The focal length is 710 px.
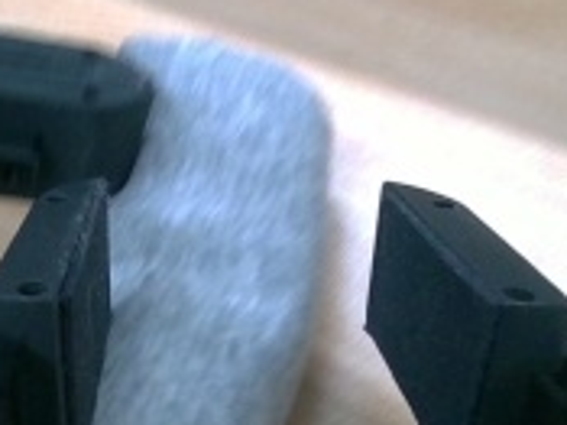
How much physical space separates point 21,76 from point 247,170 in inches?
1.51

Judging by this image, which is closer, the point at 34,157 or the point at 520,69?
the point at 34,157

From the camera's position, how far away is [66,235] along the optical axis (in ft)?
0.26

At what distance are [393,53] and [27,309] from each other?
0.12 meters

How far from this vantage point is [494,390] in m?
0.07

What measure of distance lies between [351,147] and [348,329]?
41 mm

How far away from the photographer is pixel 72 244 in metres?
0.08

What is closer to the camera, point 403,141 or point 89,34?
point 403,141

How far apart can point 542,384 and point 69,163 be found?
7.5 cm

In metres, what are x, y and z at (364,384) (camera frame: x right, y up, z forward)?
(0.014, -0.030, 0.126)

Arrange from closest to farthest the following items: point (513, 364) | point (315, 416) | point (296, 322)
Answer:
1. point (513, 364)
2. point (296, 322)
3. point (315, 416)

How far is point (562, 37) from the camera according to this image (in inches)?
6.35

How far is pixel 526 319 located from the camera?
6.6 centimetres

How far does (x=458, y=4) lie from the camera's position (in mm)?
171

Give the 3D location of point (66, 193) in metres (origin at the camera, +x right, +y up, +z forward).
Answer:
(-0.029, 0.003, 0.090)

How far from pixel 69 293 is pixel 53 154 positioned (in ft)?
0.15

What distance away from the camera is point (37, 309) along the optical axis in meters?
0.07

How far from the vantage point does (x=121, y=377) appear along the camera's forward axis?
0.305 feet

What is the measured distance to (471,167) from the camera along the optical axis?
0.15m

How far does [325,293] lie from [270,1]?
8.3cm

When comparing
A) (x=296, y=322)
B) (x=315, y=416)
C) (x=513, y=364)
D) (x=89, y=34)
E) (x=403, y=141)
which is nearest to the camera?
(x=513, y=364)

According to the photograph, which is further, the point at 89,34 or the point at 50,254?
the point at 89,34

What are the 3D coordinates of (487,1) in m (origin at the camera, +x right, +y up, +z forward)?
(0.046, 0.049, 0.170)
